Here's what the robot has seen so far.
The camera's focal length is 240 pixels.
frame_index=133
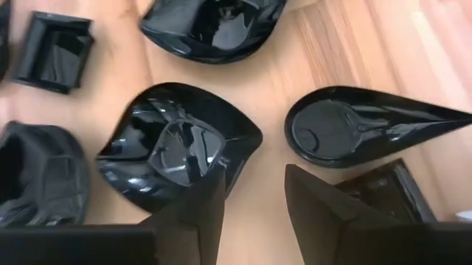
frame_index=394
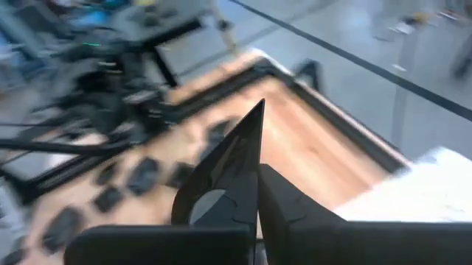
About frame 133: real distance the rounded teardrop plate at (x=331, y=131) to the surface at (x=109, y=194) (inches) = 7
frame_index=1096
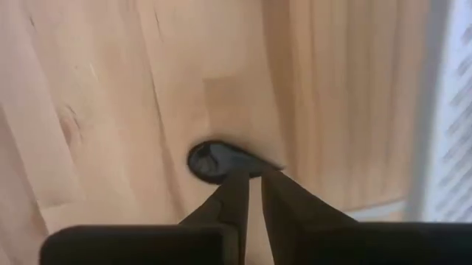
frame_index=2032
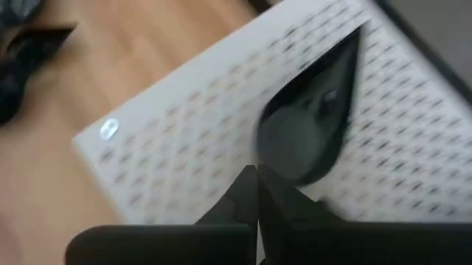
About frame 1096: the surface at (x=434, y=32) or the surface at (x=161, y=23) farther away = surface at (x=434, y=32)
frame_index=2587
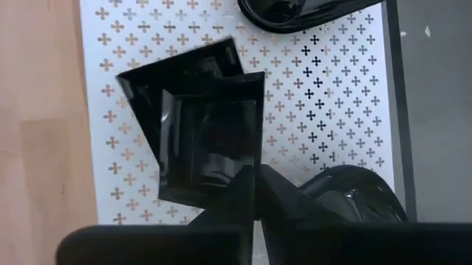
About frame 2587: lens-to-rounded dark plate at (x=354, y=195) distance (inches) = 6
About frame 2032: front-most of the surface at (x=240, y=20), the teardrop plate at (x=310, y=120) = teardrop plate at (x=310, y=120)
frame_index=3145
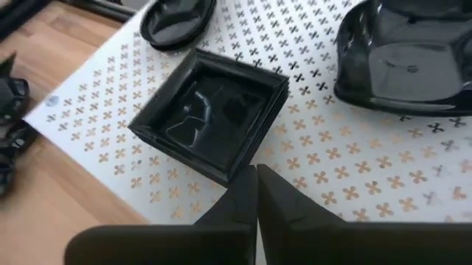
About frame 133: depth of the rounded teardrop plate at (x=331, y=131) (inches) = 6
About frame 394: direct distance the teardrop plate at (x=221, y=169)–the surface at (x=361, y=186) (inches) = 13
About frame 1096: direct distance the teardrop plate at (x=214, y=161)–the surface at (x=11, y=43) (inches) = 8
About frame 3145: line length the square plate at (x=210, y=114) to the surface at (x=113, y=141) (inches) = 3
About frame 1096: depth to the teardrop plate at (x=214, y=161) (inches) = 10
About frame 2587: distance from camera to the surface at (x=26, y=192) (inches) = 10
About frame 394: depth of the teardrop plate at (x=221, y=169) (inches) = 5
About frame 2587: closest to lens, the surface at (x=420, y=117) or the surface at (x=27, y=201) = surface at (x=27, y=201)
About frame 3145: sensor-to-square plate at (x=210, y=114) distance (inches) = 5
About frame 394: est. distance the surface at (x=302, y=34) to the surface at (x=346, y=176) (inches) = 94
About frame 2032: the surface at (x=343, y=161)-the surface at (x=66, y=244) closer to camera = surface at (x=343, y=161)
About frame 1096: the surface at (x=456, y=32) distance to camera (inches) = 11
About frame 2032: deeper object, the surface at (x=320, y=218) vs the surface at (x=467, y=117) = surface at (x=467, y=117)
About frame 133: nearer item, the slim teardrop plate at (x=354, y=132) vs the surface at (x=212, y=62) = slim teardrop plate at (x=354, y=132)
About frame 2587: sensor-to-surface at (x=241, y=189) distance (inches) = 3
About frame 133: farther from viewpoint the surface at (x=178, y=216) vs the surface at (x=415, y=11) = surface at (x=415, y=11)
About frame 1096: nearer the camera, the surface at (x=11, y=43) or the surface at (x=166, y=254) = surface at (x=166, y=254)
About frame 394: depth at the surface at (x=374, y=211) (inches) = 9
